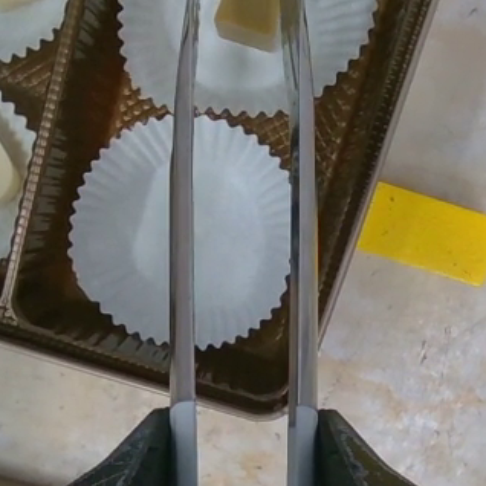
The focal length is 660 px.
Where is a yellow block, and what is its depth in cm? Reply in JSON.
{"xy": [428, 234], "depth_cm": 22.8}
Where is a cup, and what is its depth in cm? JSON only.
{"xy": [237, 228], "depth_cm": 24.1}
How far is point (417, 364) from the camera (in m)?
0.262
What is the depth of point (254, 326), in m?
0.231
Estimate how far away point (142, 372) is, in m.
0.212
